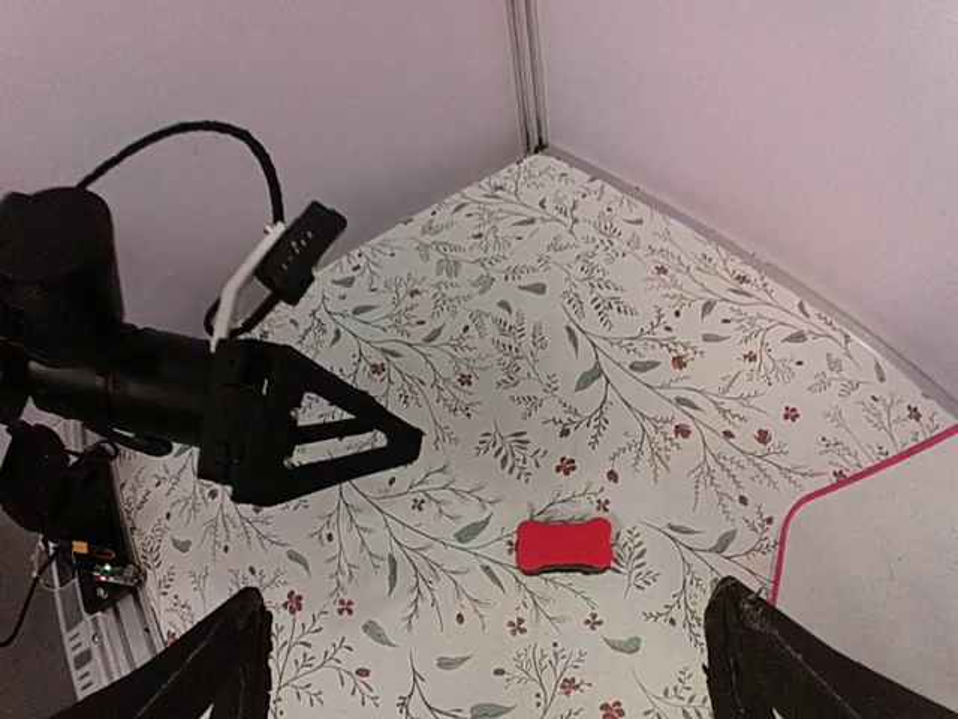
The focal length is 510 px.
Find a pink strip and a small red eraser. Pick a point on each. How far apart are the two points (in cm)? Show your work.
Pink strip: pixel (786, 528), depth ≈ 32.1 cm
Small red eraser: pixel (547, 547), depth ≈ 34.6 cm
Offset across the image ≈ 18.2 cm
Depth offset = 34.6 - 32.1 = 2.5 cm
Total distance = √(offset across the image² + depth offset²) = √(18.2² + 2.5²) = 18.4 cm
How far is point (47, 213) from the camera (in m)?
0.150
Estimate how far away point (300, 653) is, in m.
0.329
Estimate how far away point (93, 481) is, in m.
0.432
